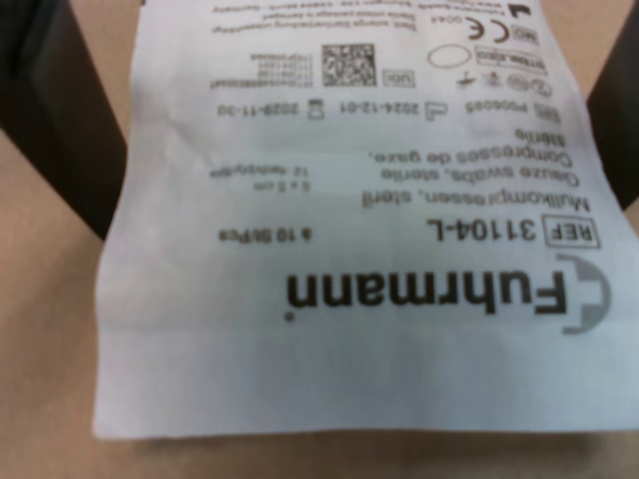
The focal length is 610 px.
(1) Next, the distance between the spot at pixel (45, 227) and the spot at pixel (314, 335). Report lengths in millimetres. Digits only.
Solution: 64
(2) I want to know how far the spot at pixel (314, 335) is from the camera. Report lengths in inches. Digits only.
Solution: 3.2
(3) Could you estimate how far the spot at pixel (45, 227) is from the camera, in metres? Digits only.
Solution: 0.118
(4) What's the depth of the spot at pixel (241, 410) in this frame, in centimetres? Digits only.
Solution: 8.1
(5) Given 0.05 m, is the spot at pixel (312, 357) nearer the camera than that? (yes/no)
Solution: No
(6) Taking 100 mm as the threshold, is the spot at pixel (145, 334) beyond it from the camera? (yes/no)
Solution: No
